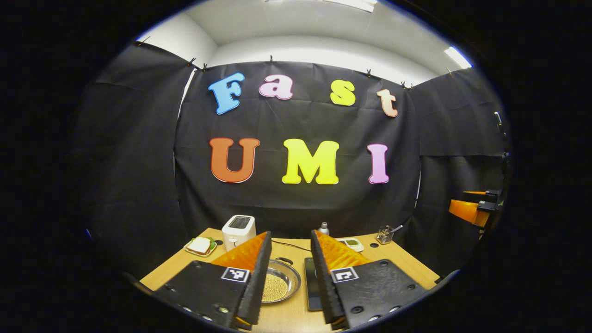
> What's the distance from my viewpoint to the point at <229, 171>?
780mm
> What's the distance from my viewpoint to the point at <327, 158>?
819mm
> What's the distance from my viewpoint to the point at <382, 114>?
840mm
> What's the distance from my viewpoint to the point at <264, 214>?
797mm
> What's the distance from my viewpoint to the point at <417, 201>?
729mm
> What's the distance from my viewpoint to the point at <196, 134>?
751mm
